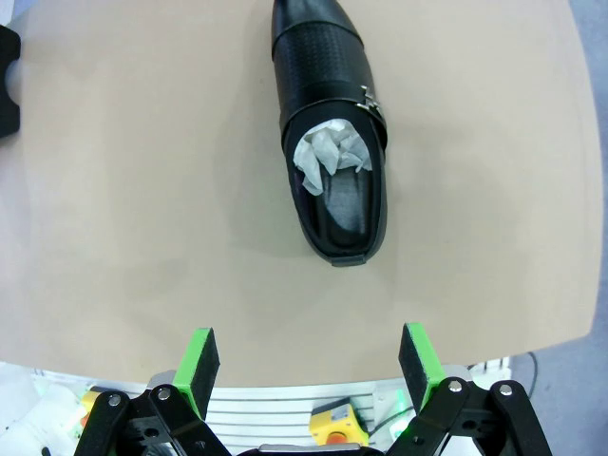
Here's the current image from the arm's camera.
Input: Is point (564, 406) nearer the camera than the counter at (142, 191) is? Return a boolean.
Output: false
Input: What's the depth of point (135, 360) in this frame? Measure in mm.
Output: approx. 408 millimeters
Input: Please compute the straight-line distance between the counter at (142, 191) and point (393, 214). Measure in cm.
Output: approx. 27.2 centimeters
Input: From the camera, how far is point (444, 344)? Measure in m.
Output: approx. 0.355 meters
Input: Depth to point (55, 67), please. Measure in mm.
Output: approx. 339 millimeters
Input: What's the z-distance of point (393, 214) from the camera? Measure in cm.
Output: approx. 33.3 centimeters
